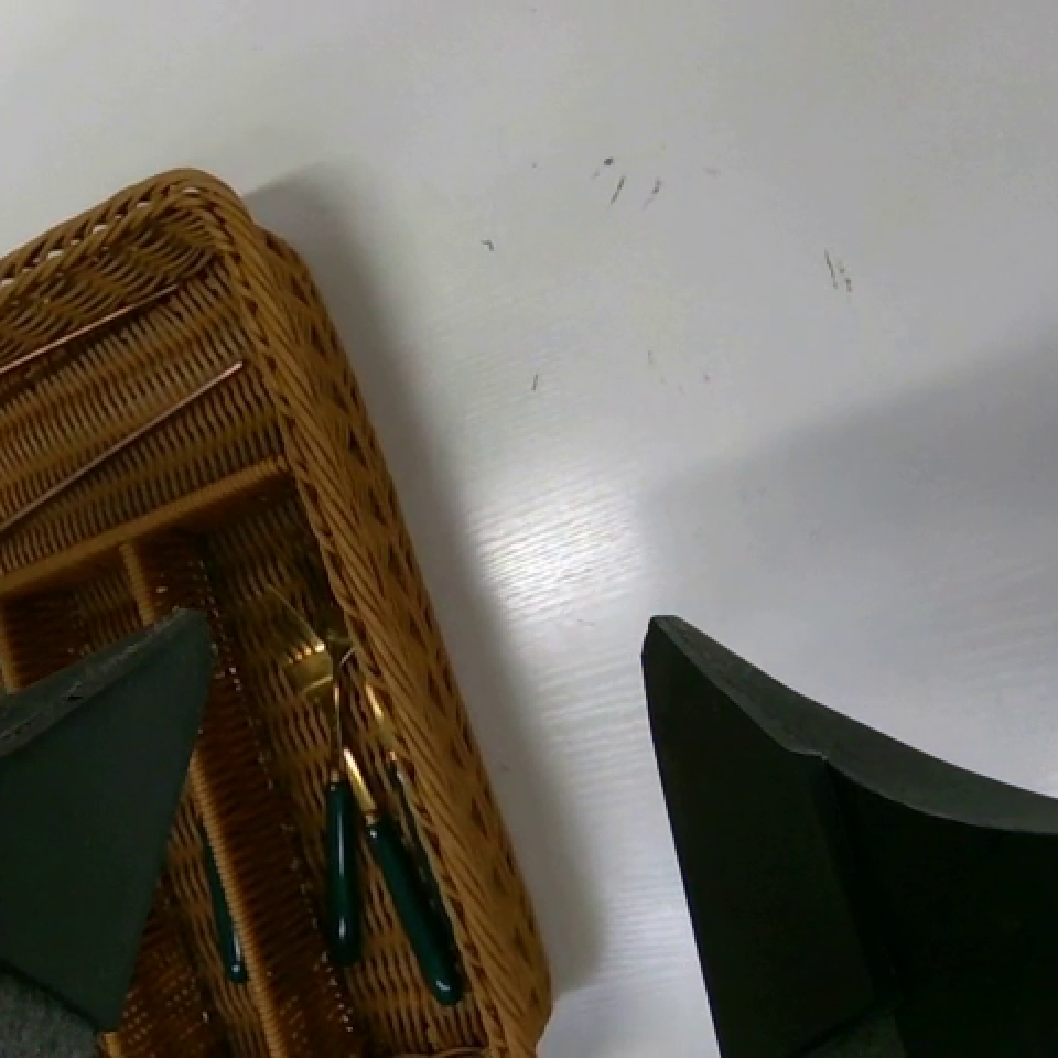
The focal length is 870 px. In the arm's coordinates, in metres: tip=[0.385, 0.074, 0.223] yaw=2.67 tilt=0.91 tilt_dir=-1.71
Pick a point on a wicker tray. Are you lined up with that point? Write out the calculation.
Wicker tray: pixel (263, 486)
Spot straight below the gripper: (645, 557)
Error right in the image ≈ -0.140 m
Error up in the image ≈ 0.026 m
Image right, in the arm's axes = (cos(yaw), sin(yaw)) = (cos(2.67), sin(2.67)) = (-0.891, 0.454)
Image up, in the arm's axes = (-sin(yaw), cos(yaw)) = (-0.454, -0.891)
Move = error right · image right + error up · image up = -0.140 · (-0.891, 0.454) + 0.026 · (-0.454, -0.891) = (0.113, -0.087) m
Goal = tip + move = (0.385, 0.074) + (0.113, -0.087) = (0.498, -0.013) m
Length of the move = √(0.113² + (-0.087)²) = 0.143 m
Lined up (within 0.02 m)? 0.143 ≥ 0.02, so no
